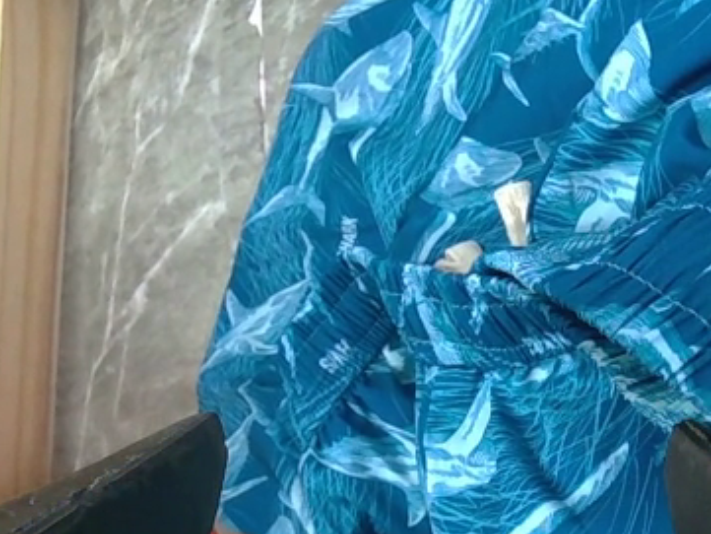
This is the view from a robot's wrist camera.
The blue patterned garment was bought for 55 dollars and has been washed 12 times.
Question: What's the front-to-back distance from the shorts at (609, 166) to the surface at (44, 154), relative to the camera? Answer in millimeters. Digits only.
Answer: 308

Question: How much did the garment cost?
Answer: 55 dollars

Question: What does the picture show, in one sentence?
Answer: A gripper's dark fingers are positioned around a bunched-up blue garment with a shark pattern on a marbled surface.

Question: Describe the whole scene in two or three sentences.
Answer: A crumpled blue garment with a shark print and a gathered elastic waistband, which looks like swim shorts, fills most of the view. It lies on a grey-brown marbled surface with pale veins, with a strip of light wood along the left edge. Dark gripper fingers show at the lower left and lower right.

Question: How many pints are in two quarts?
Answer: Four pints

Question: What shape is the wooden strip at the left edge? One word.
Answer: Rectangular

